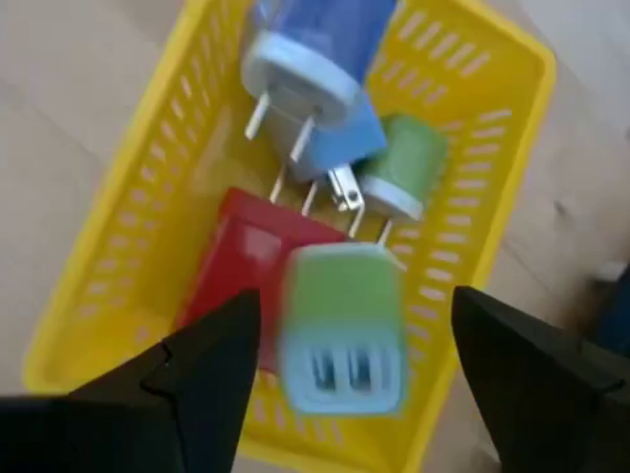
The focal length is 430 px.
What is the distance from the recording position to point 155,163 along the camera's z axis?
0.123 meters

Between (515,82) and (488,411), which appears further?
(515,82)

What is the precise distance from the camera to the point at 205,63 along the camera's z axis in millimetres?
129

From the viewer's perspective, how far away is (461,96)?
166 millimetres

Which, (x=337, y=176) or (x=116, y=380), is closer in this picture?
(x=116, y=380)

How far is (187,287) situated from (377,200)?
7.8cm

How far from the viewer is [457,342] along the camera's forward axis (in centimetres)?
10.3

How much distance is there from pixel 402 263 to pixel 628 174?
0.487ft

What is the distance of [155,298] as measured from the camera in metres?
0.157

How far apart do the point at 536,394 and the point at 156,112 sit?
0.343ft

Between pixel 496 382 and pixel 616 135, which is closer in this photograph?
pixel 496 382

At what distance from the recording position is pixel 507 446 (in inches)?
3.23

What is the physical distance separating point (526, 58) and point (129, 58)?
142 mm

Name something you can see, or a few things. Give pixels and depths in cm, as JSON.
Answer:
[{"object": "yellow tray", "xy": [487, 79], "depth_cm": 15.5}, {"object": "green charger", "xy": [348, 331], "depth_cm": 10.6}]

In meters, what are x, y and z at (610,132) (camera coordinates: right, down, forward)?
(0.154, -0.054, 0.218)

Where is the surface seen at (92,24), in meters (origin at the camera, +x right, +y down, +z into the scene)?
(-0.081, -0.077, 0.155)

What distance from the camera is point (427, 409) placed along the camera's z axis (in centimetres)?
12.7

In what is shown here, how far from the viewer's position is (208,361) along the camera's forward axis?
7.0 cm
